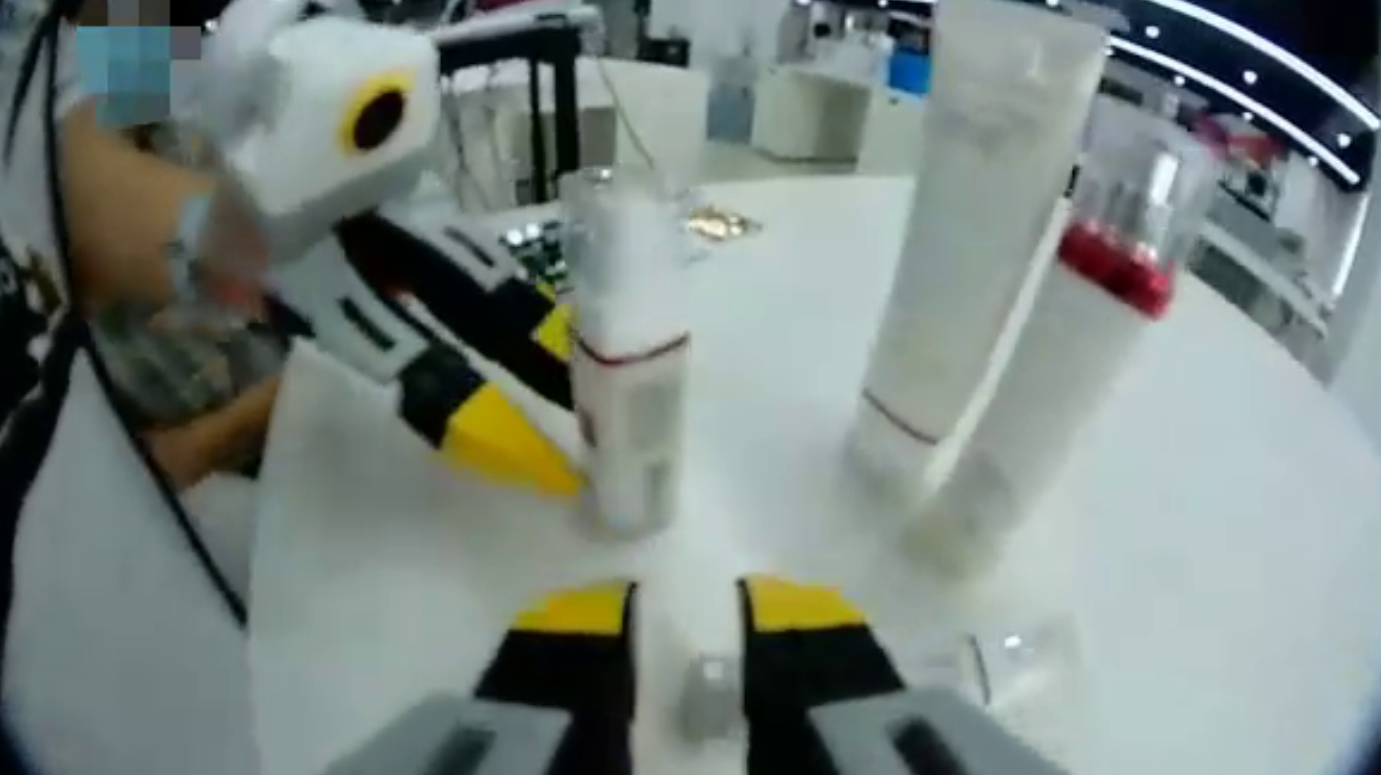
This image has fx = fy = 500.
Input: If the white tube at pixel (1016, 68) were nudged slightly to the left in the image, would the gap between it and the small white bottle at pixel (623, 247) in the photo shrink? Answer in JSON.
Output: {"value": "yes"}
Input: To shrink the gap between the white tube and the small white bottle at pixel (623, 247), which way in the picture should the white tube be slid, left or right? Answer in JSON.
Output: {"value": "left"}
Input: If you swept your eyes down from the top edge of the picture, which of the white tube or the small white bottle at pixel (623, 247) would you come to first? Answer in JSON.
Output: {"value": "the white tube"}
